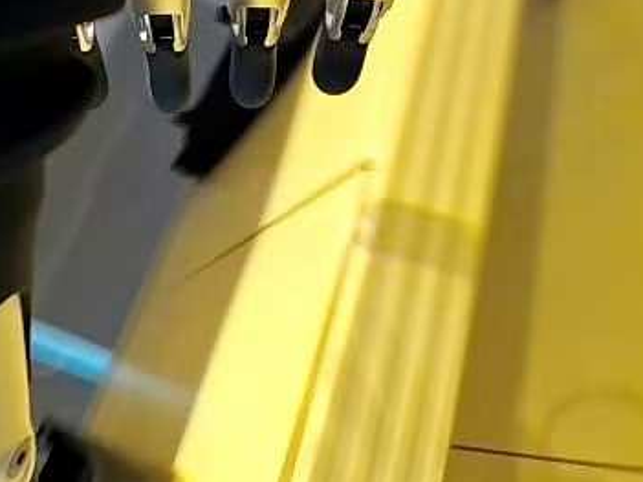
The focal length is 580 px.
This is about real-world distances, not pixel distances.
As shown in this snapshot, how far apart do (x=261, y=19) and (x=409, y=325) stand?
119mm

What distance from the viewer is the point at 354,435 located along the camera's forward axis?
19.7 centimetres

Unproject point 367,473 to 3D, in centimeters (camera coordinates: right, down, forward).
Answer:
(1.3, 7.4, 19.6)

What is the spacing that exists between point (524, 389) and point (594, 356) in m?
0.076

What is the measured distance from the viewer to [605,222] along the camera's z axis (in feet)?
1.937

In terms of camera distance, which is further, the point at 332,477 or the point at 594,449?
the point at 594,449

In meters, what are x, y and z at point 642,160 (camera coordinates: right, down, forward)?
(0.289, -0.076, 0.580)

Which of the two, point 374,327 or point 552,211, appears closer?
point 374,327

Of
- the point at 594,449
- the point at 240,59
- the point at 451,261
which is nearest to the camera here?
the point at 240,59

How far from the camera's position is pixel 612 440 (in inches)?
20.18

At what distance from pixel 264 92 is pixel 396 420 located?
11.7 centimetres

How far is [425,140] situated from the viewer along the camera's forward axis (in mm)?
240

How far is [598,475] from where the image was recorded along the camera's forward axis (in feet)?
1.685

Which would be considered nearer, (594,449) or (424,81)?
(424,81)

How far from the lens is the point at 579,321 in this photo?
1.887ft

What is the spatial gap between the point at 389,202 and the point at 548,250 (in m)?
0.455

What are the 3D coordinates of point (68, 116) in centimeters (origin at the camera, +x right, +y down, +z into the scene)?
(-2.8, -1.4, 6.0)

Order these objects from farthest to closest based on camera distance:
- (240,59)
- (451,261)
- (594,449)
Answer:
(594,449), (451,261), (240,59)

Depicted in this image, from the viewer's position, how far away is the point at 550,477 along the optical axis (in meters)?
0.546

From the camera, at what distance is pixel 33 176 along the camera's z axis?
0.062m

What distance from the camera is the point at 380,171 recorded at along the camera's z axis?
0.230 metres

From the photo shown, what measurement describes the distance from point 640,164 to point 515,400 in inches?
9.78

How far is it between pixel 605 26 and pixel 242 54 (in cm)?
63.4
